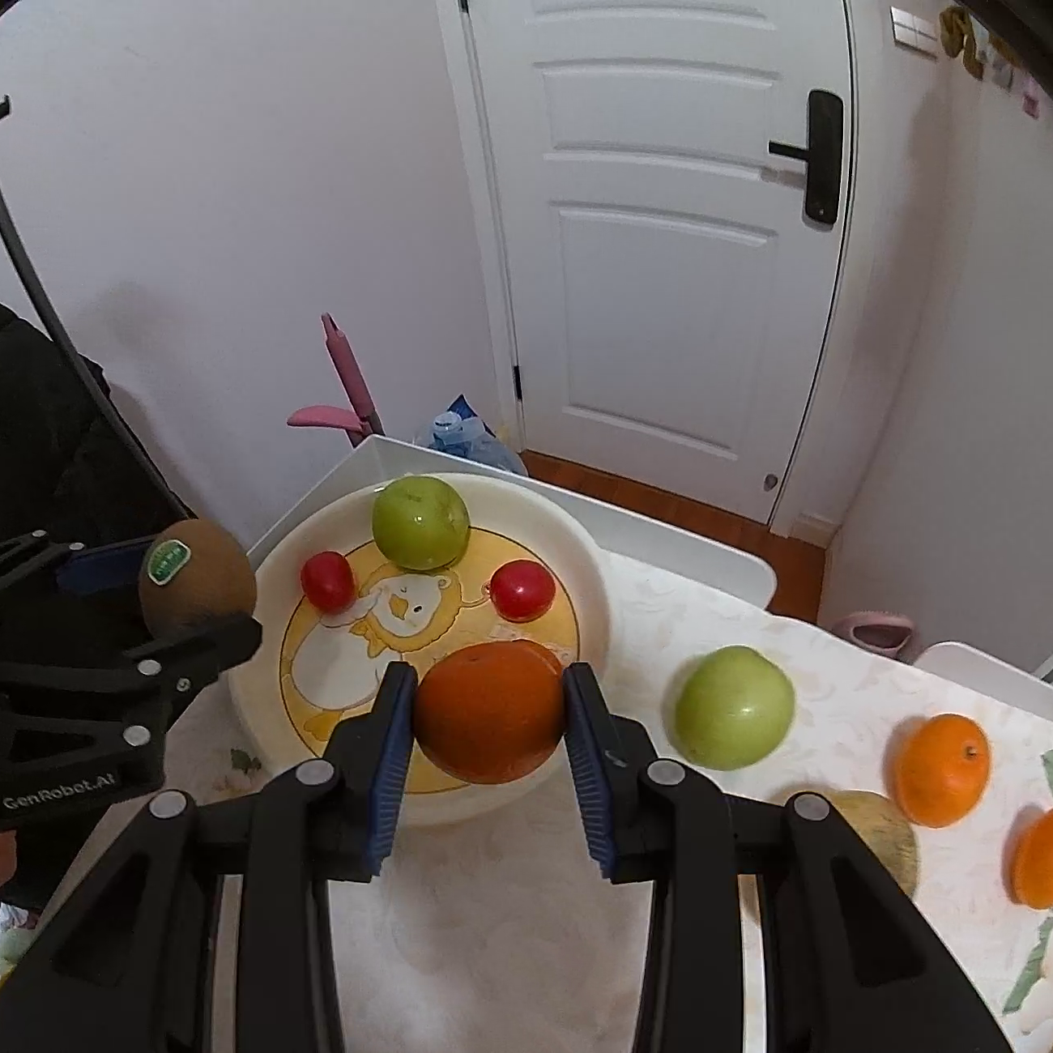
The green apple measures 2.1 in across.
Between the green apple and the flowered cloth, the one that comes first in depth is the flowered cloth.
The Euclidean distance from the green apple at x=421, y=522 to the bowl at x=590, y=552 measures 3.5 in.
